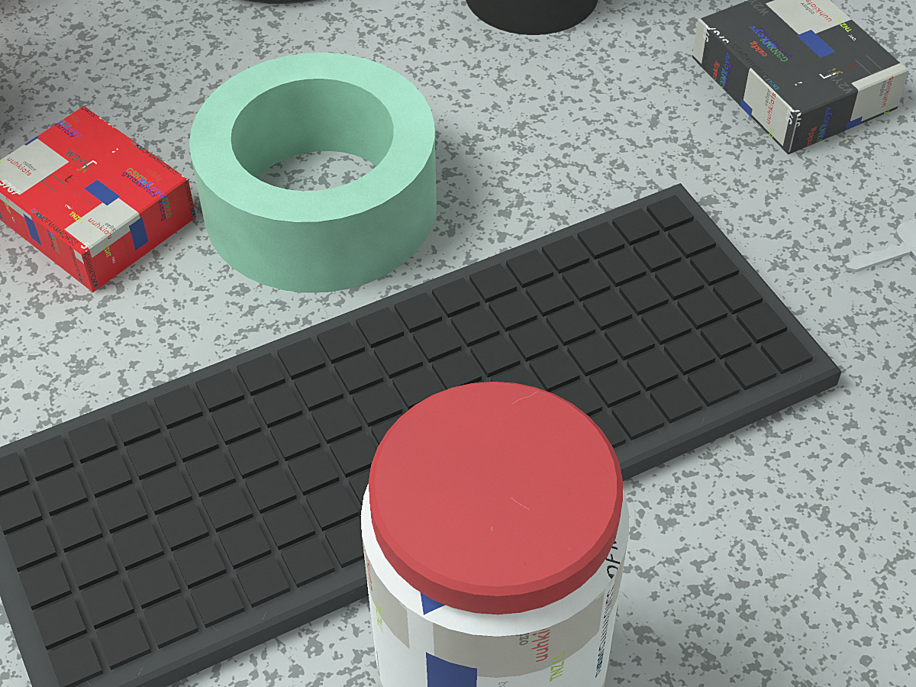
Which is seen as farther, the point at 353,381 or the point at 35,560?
the point at 353,381

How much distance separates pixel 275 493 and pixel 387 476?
0.17m

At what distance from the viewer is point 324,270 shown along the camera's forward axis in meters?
0.67

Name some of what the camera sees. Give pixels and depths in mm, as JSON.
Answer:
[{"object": "keyboard", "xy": [295, 424], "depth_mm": 615}]

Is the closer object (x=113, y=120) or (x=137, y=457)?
(x=137, y=457)

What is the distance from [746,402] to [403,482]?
234mm

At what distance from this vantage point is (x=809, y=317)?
67.2 cm

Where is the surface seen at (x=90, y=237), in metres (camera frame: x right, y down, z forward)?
(-0.168, -0.049, 0.668)

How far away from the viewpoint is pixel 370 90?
27.54 inches

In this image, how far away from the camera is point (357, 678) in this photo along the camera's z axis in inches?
22.08

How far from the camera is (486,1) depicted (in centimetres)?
79.3

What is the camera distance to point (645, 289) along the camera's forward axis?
0.66m

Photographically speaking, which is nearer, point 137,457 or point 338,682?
point 338,682

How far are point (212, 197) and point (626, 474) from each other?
0.736 ft

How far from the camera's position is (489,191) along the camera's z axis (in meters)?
0.72

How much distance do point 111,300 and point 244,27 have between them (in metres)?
0.20

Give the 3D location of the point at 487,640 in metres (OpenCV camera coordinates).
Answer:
(0.009, 0.088, 0.431)

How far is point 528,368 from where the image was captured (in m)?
0.64
